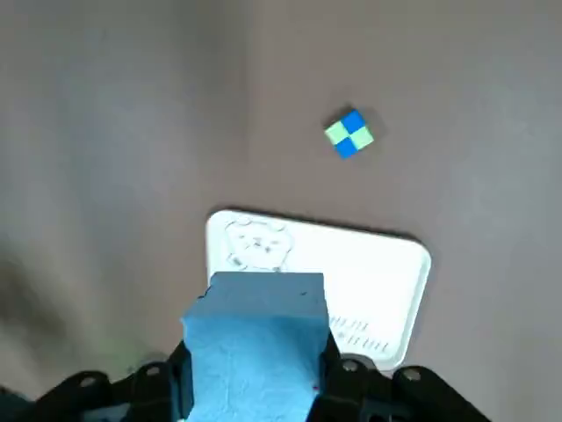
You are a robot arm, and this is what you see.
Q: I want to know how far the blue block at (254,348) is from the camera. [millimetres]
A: About 118 millimetres
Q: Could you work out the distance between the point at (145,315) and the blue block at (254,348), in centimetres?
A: About 57.1 centimetres
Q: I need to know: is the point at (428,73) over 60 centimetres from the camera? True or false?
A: False
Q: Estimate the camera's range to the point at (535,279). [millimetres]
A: About 414 millimetres
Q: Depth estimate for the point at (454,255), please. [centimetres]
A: About 42.9 centimetres
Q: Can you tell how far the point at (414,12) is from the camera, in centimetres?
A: About 34.2 centimetres
